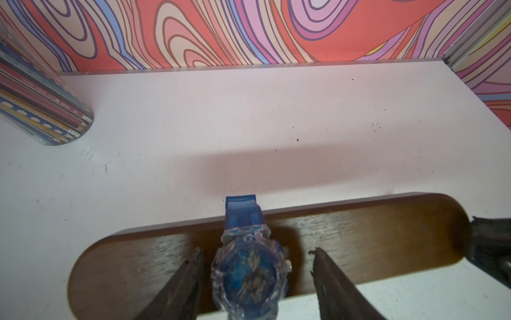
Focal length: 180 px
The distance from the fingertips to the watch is 13 millimeters.
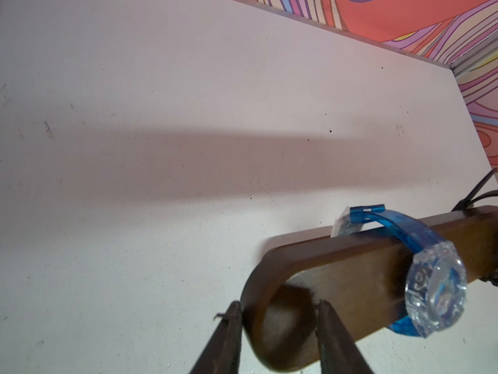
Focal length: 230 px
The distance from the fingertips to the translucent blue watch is 79 millimeters.
